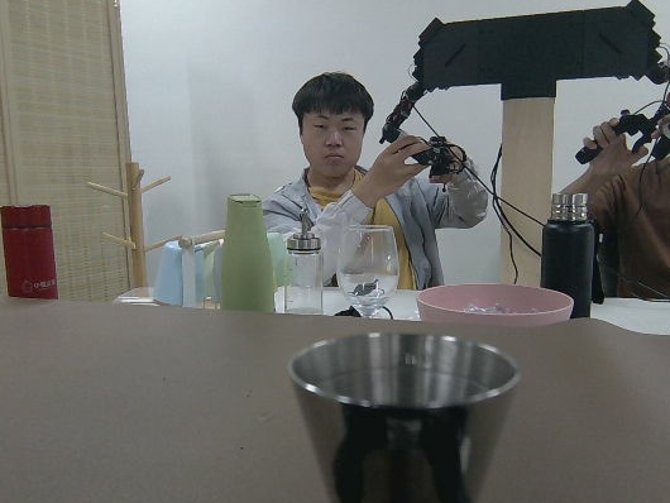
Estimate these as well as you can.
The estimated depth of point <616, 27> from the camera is 105.3 cm.
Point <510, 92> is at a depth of 112.7 cm.
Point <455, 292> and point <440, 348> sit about 72.4 cm from each other.
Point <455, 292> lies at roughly 84.8 cm from the camera.
